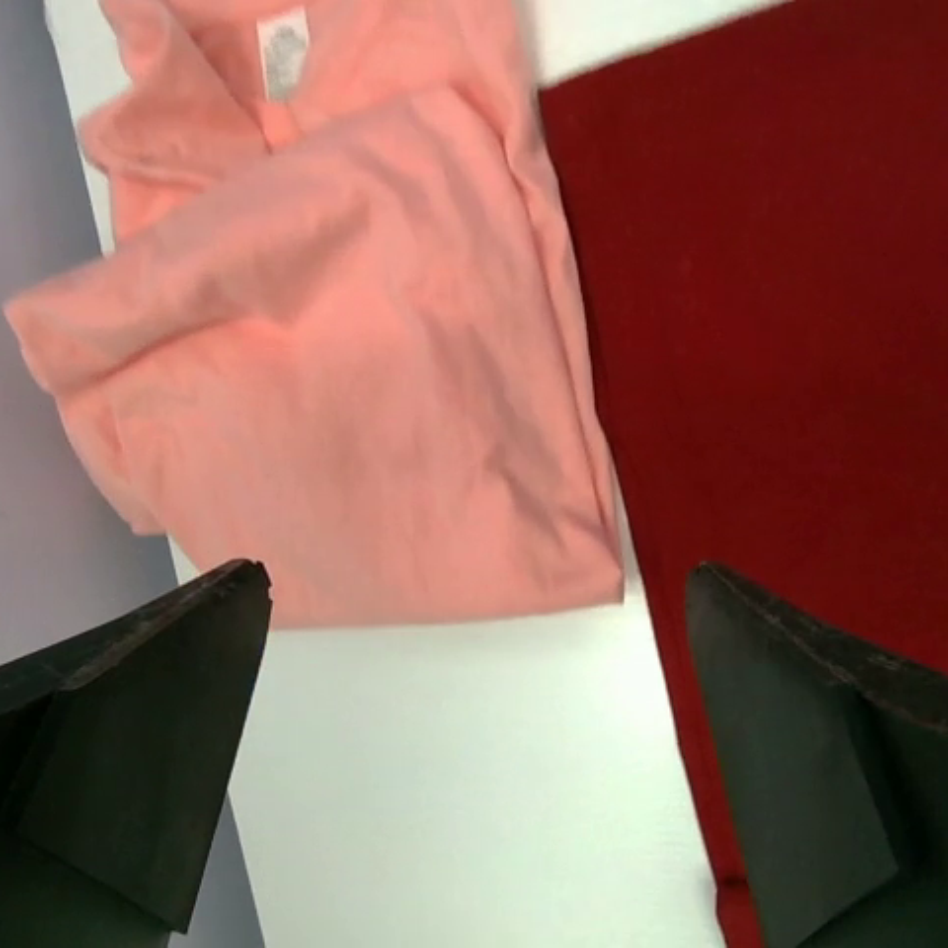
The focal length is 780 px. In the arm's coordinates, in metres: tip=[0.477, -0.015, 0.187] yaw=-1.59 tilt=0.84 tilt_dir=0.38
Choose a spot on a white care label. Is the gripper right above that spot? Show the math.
White care label: at (283, 34)
Going straight down, the gripper lands at: (651, 475)
Error right in the picture ≈ -0.156 m
Error up in the picture ≈ 0.181 m
Picture right, in the arm's axes = (cos(yaw), sin(yaw)) = (cos(-1.59), sin(-1.59)) = (-0.019, -1.000)
Picture up, in the arm's axes = (-sin(yaw), cos(yaw)) = (1.000, -0.019)
Move = error right × picture right + error up × picture up = -0.156 × (-0.019, -1.000) + 0.181 × (1.000, -0.019) = (0.184, 0.153) m
Goal = tip + move = (0.477, -0.015) + (0.184, 0.153) = (0.661, 0.138) m
Length of the move = √(0.184² + 0.153²) = 0.239 m
Lined up (within 0.02 m)? 0.239 ≥ 0.02, so no
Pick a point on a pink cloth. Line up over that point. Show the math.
Pink cloth: at (318, 370)
Going straight down, the gripper lands at: (651, 475)
Error right in the picture ≈ -0.125 m
Error up in the picture ≈ 0.041 m
Picture right, in the arm's axes = (cos(yaw), sin(yaw)) = (cos(-1.59), sin(-1.59)) = (-0.019, -1.000)
Picture up, in the arm's axes = (-sin(yaw), cos(yaw)) = (1.000, -0.019)
Move = error right × picture right + error up × picture up = -0.125 × (-0.019, -1.000) + 0.041 × (1.000, -0.019) = (0.043, 0.124) m
Goal = tip + move = (0.477, -0.015) + (0.043, 0.124) = (0.520, 0.109) m
Length of the move = √(0.043² + 0.124²) = 0.131 m
Already lined up (within 0.02 m)? 0.131 ≥ 0.02, so no
